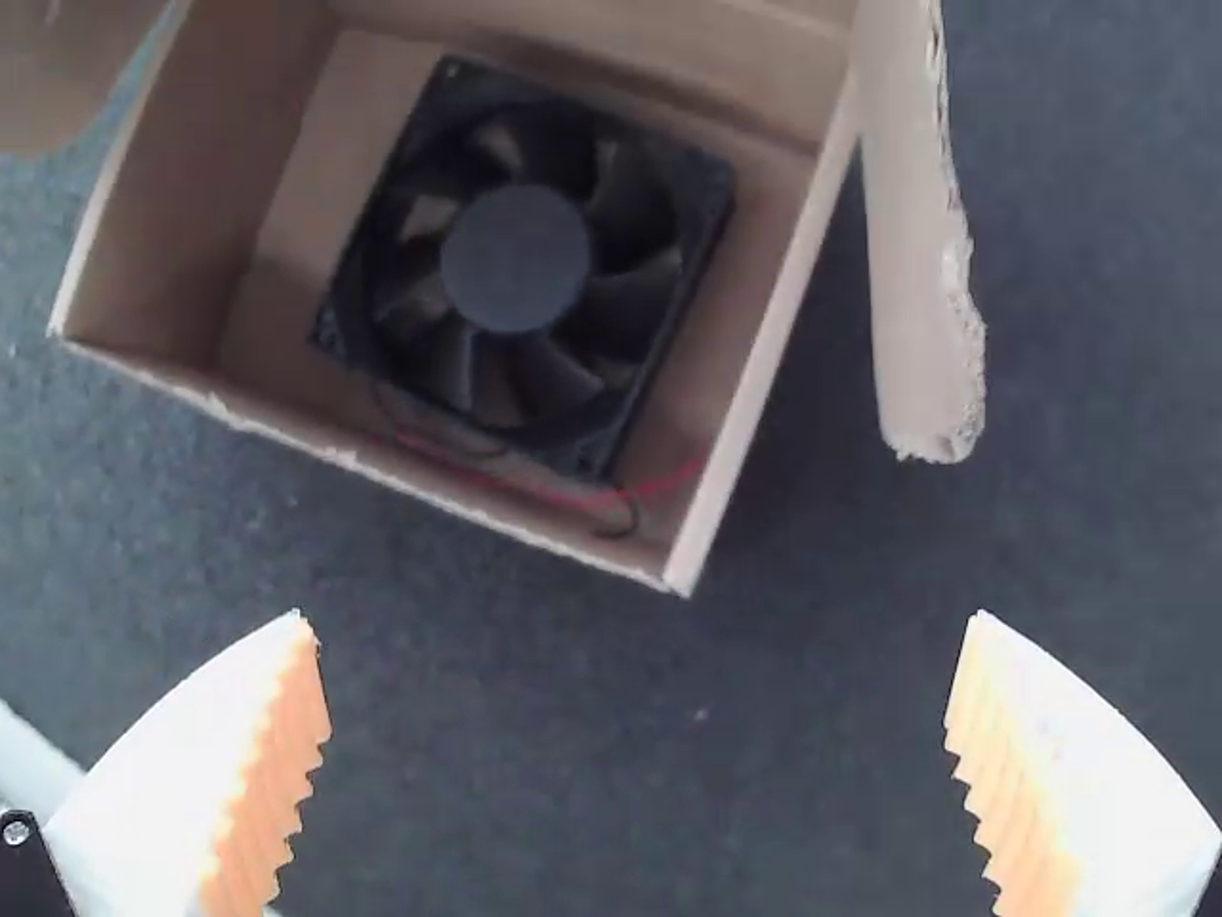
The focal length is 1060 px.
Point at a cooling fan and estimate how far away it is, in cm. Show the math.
Position in the image: (520, 289)
Edge pixels: (451, 415), (595, 109)
Size in the image = √((595 − 451)² + (415 − 109)²) = 338 px
Real size ≈ 9.4 cm
Distance = focal length × real size / size in the image = 1060 × 9.4 / 338 = 29.5 cm
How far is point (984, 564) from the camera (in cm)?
29.6
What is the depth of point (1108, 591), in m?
0.293
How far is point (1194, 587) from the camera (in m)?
0.290
